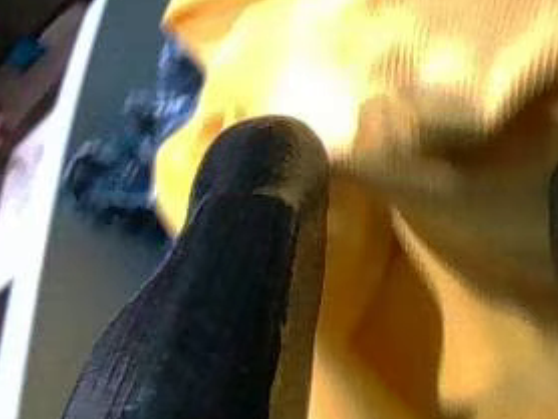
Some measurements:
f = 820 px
The z-distance from the camera to the spot at pixel (514,359) is 10.9 cm.
The camera sees the spot at pixel (207,293) at a depth of 6.7 cm.
Compared with the spot at pixel (209,67), the spot at pixel (83,175) is farther from the lens by 8.4 cm.
